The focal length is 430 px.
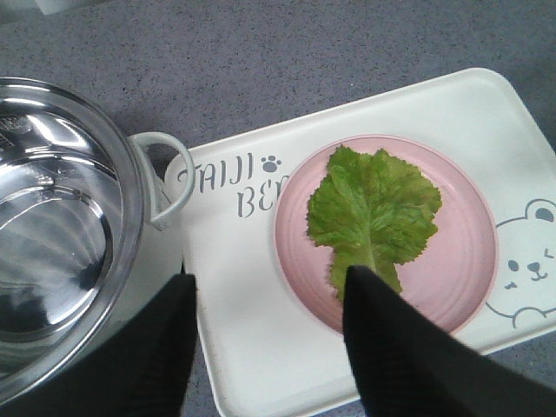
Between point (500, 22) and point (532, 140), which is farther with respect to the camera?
point (500, 22)

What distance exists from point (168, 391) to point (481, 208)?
15.33 inches

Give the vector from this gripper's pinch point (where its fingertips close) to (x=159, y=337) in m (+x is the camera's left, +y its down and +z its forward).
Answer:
(0.021, -0.002, -0.039)

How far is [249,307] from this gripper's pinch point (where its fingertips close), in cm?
27.4

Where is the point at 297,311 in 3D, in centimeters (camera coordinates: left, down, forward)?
(-2.7, 10.8, 38.2)

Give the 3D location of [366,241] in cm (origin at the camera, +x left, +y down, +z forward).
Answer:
(-8.8, 4.6, 38.1)

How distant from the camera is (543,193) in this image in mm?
417

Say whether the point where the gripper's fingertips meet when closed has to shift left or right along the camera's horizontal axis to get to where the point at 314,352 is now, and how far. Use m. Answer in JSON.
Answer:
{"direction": "right", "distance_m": 0.040}

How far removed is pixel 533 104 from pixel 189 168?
1.245 ft

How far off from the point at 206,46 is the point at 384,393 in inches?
18.70

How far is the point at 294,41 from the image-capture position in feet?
1.649

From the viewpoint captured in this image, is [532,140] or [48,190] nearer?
[48,190]

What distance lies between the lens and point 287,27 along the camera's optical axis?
1.678ft

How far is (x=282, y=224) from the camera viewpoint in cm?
40.4

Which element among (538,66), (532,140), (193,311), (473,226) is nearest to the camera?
(193,311)

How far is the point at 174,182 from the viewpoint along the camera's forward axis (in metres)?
0.433

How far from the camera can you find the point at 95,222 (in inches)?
15.08

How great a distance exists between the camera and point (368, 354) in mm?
99

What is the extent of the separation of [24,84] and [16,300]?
7.41 inches

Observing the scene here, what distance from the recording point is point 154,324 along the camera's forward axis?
0.086m

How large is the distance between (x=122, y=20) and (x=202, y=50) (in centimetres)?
11.1

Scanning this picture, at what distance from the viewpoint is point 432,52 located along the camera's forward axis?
0.490 meters

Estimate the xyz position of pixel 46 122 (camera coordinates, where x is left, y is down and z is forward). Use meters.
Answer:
(0.173, -0.053, 0.339)

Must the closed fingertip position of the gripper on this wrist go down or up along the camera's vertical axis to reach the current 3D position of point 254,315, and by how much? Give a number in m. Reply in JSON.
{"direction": "down", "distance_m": 0.082}

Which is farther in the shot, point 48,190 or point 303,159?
point 303,159

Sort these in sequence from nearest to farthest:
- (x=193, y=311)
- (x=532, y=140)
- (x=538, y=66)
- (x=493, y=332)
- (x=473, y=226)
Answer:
(x=193, y=311) < (x=493, y=332) < (x=473, y=226) < (x=532, y=140) < (x=538, y=66)

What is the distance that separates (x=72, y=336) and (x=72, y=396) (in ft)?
0.727
